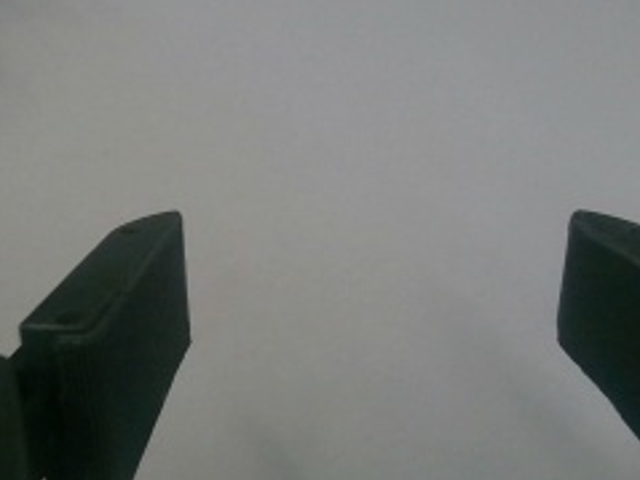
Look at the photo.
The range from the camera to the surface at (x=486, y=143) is 10.0in.
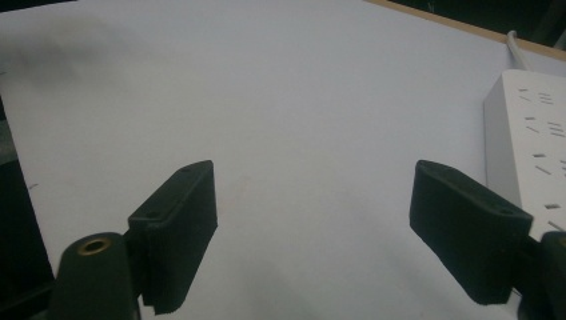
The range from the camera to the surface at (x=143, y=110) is 9.9in.
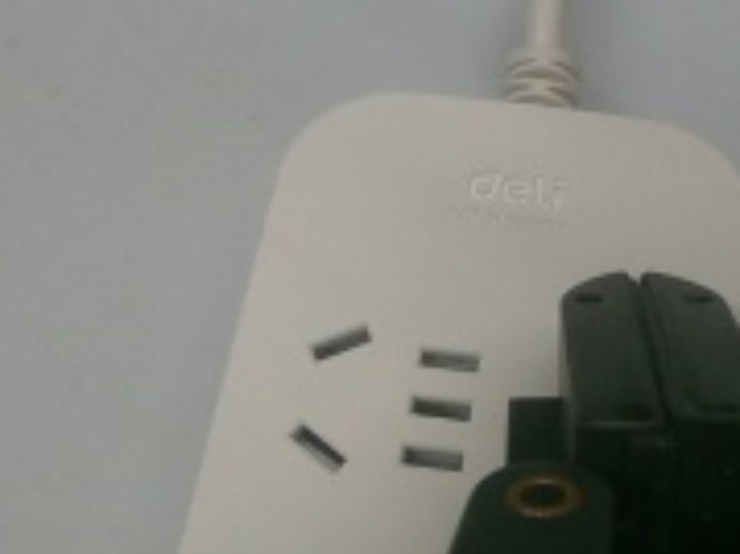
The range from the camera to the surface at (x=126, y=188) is 6.6in.
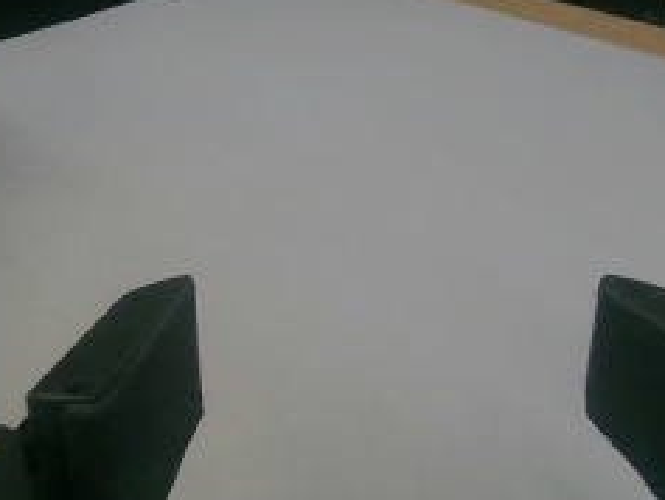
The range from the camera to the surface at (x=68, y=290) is 10.8in.
